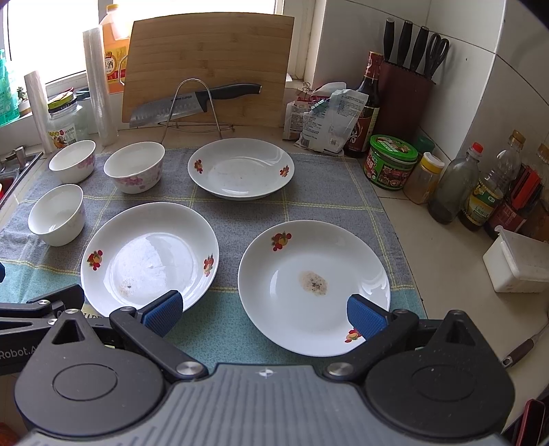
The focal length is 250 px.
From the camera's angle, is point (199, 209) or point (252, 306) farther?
point (199, 209)

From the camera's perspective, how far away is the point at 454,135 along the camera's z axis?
0.37m

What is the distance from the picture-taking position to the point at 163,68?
1.379 ft

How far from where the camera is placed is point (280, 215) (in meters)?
0.39

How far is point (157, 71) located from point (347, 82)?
431 mm

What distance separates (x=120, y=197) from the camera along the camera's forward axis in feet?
1.27

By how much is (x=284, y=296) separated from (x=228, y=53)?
46.0 cm

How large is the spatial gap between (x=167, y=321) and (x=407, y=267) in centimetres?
35.0

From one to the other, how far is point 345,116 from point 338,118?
1.5cm

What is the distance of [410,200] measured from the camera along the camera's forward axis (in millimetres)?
457

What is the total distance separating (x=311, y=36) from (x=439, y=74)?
1.061 ft

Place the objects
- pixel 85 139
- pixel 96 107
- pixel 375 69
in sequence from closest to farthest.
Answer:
pixel 375 69 → pixel 96 107 → pixel 85 139

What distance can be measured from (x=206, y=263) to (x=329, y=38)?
531 mm

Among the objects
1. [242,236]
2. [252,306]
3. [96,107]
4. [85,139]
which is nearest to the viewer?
[252,306]

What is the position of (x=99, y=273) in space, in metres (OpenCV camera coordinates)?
(-0.213, 0.049, 0.276)

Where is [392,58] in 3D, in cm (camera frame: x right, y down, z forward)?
(29.0, -40.4, 42.5)

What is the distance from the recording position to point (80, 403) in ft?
0.12

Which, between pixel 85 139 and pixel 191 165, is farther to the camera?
pixel 85 139

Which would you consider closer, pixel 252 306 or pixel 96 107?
pixel 252 306

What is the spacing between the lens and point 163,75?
1.404 feet

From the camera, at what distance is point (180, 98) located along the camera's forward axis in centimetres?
44.4

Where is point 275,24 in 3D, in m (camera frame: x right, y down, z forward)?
(0.020, -0.419, 0.378)

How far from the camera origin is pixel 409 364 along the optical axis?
0.05 metres
